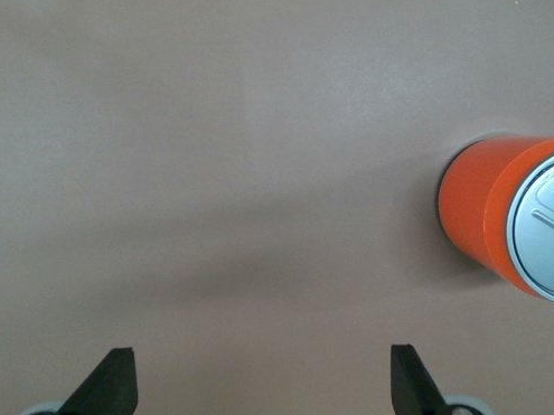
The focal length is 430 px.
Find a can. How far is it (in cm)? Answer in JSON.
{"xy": [550, 211], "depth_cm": 42.2}
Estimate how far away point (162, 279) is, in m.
0.661
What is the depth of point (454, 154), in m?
0.619
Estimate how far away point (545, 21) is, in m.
0.590
